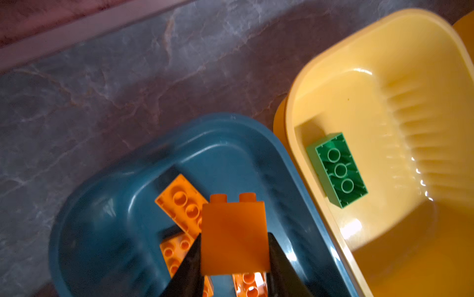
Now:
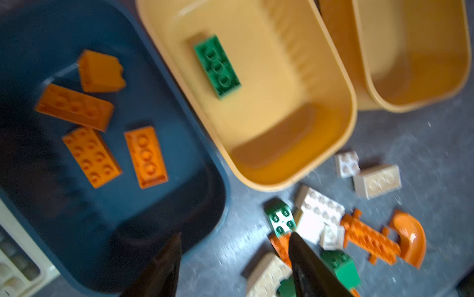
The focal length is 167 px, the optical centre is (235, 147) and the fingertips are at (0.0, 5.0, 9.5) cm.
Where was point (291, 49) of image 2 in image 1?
[420, 141]
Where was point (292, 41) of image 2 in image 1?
[425, 135]
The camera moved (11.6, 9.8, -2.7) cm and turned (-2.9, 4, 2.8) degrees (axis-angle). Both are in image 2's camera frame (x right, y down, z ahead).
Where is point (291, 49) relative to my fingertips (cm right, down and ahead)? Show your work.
Match in image 1: (420, 141)
Lens distortion: small
Corrected for the turn = (420, 141) rotated by (2.9, -4, -2.8) degrees = (396, 125)
Disparity in x = 396 - 291 = 105 px
Pixels from centre = 396 - 235 = 161 px
Depth = (focal length * move right - pixels from centre * move ahead) / disparity = (167 * 11.6 - 161 * (-2.7)) / 105 = (1937.2 - (-434.7)) / 105 = 2371.9 / 105 = 22.6 cm
Right of the camera ≈ 7.8 cm
Down from the camera ≈ -12.4 cm
Offset = (right, down, depth) - fingertips = (7.8, -12.4, 22.6) - (0.0, 5.0, 9.5) = (7.8, -17.4, 13.1) cm
If I closed now, would that point be between the fingertips? no
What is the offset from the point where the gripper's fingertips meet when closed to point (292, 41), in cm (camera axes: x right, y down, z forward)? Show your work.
Match in image 1: (425, 135)
Lens distortion: small
Corrected for the turn = (425, 135) rotated by (2.9, -4, -2.8) degrees = (400, 119)
Disparity in x = 400 - 292 = 108 px
Pixels from centre = 400 - 235 = 165 px
Depth = (focal length * move right - pixels from centre * move ahead) / disparity = (167 * 11.6 - 165 * (-2.7)) / 108 = (1937.2 - (-445.5)) / 108 = 2382.7 / 108 = 22.1 cm
Right of the camera ≈ 7.7 cm
Down from the camera ≈ -13.1 cm
Offset = (right, down, depth) - fingertips = (7.7, -13.1, 22.1) - (0.0, 5.0, 9.5) = (7.7, -18.1, 12.6) cm
If I closed now, would that point be between the fingertips? no
